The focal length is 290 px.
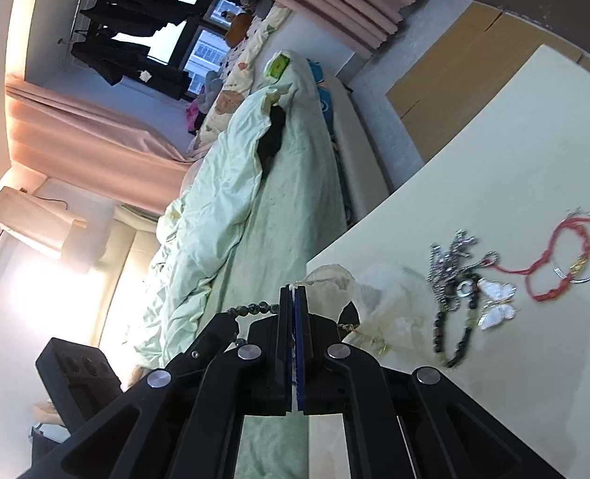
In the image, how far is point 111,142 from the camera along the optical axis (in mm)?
1690

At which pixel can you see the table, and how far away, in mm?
(523, 133), 188 mm

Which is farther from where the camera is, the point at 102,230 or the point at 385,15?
the point at 102,230

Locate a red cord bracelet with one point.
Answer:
(563, 260)

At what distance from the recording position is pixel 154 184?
85.36 inches

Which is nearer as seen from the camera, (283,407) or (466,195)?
(283,407)

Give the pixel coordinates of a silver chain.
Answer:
(448,265)

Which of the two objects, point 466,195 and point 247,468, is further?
point 247,468

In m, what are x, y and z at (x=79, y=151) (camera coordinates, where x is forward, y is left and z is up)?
(1.789, 1.768, 0.695)

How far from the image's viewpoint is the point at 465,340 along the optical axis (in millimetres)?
195

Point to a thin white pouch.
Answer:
[336, 281]

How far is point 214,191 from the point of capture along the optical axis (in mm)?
1281

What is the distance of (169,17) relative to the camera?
1.462m

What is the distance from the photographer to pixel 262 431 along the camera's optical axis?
0.386 metres

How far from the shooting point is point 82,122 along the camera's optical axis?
1.547 metres

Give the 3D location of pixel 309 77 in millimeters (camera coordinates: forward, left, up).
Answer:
(1122, -66, 707)

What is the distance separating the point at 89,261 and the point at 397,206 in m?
2.468

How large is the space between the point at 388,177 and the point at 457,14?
0.886 metres

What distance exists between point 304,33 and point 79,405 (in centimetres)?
179.4

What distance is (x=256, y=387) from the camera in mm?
73

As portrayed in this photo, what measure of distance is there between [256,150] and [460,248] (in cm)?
67.7

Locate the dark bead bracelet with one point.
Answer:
(253,310)
